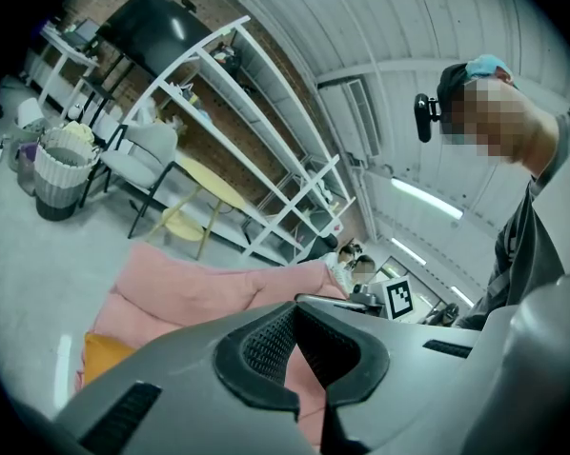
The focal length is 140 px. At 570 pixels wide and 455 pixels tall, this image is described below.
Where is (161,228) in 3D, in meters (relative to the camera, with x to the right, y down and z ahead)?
(-1.180, 0.007, 1.158)

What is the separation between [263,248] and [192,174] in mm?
1788

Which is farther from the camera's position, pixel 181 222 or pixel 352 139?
pixel 352 139

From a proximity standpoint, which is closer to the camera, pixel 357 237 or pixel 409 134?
pixel 409 134

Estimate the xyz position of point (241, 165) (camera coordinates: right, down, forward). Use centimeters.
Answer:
(-63.8, -91.4, 199.2)

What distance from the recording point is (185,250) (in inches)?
48.48

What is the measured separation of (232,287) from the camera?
1.464 feet

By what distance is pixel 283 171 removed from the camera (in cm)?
233.7

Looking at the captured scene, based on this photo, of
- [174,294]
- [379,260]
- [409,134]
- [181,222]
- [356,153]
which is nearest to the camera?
[174,294]

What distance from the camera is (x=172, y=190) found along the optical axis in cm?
147.0

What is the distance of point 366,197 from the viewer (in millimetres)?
3144

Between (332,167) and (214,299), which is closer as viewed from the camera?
(214,299)

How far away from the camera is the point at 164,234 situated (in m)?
1.143

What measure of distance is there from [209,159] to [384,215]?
4582 millimetres

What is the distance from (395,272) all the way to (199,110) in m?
6.715

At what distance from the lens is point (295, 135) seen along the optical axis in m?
2.020

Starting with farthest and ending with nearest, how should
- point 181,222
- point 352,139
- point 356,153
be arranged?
point 356,153, point 352,139, point 181,222

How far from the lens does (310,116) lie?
2.002 m

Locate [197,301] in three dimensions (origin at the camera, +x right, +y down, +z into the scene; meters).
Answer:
(-0.252, 0.209, 0.354)

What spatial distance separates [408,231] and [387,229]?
84.8cm

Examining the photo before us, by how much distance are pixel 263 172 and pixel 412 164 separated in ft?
7.960

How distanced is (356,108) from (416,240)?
3548 mm

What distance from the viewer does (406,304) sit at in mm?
166
